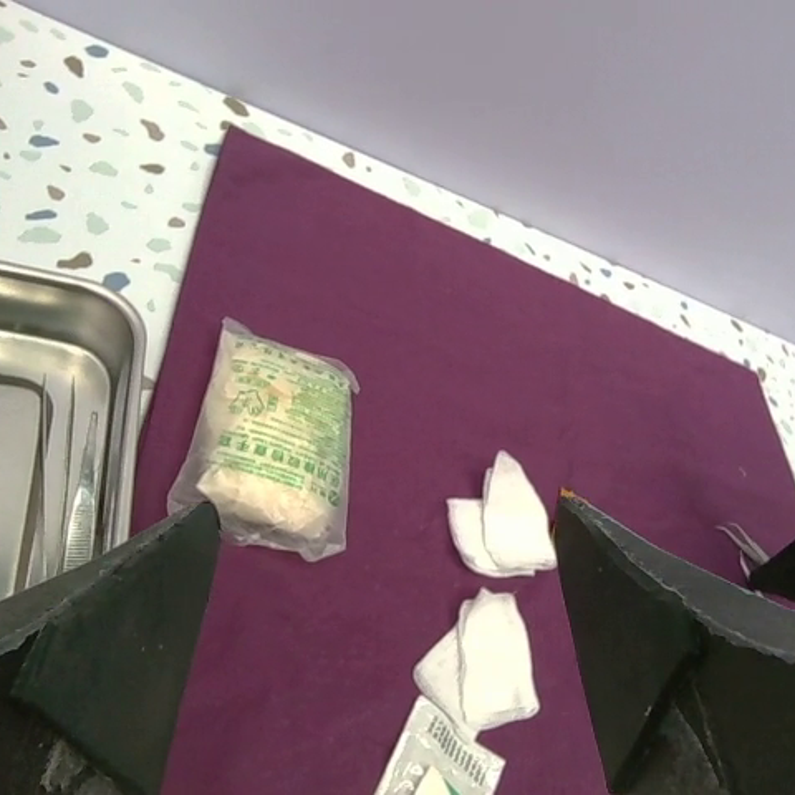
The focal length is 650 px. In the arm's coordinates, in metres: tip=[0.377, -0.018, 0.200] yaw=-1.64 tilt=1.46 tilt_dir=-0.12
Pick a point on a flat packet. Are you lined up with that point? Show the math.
Flat packet: pixel (438, 766)
Spot straight below the gripper: (191, 669)
Error right in the picture ≈ 0.124 m
Error up in the picture ≈ -0.031 m
Picture right, in the arm's axes = (cos(yaw), sin(yaw)) = (cos(-1.64), sin(-1.64)) = (-0.069, -0.998)
Picture up, in the arm's axes = (-sin(yaw), cos(yaw)) = (0.998, -0.069)
Move = error right · picture right + error up · picture up = 0.124 · (-0.069, -0.998) + (-0.031) · (0.998, -0.069) = (-0.039, -0.122) m
Target = tip + move = (0.377, -0.018) + (-0.039, -0.122) = (0.338, -0.140) m
Distance to move = √((-0.039)² + (-0.122)²) = 0.128 m
Lined up (within 0.02 m)? 0.128 ≥ 0.02, so no
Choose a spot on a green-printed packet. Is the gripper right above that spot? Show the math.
Green-printed packet: pixel (272, 441)
Spot straight below the gripper: (191, 669)
Error right in the picture ≈ 0.013 m
Error up in the picture ≈ 0.106 m
Picture right, in the arm's axes = (cos(yaw), sin(yaw)) = (cos(-1.64), sin(-1.64)) = (-0.069, -0.998)
Picture up, in the arm's axes = (-sin(yaw), cos(yaw)) = (0.998, -0.069)
Move = error right · picture right + error up · picture up = 0.013 · (-0.069, -0.998) + 0.106 · (0.998, -0.069) = (0.105, -0.020) m
Target = tip + move = (0.377, -0.018) + (0.105, -0.020) = (0.482, -0.038) m
Distance to move = √(0.105² + (-0.020)²) = 0.107 m
Lined up (within 0.02 m)? 0.107 ≥ 0.02, so no
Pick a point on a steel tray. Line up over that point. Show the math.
Steel tray: pixel (32, 298)
Spot straight below the gripper: (191, 669)
Error right in the picture ≈ -0.110 m
Error up in the picture ≈ 0.147 m
Picture right, in the arm's axes = (cos(yaw), sin(yaw)) = (cos(-1.64), sin(-1.64)) = (-0.069, -0.998)
Picture up, in the arm's axes = (-sin(yaw), cos(yaw)) = (0.998, -0.069)
Move = error right · picture right + error up · picture up = -0.110 · (-0.069, -0.998) + 0.147 · (0.998, -0.069) = (0.154, 0.100) m
Target = tip + move = (0.377, -0.018) + (0.154, 0.100) = (0.531, 0.082) m
Distance to move = √(0.154² + 0.100²) = 0.184 m
Already lined up (within 0.02 m)? 0.184 ≥ 0.02, so no
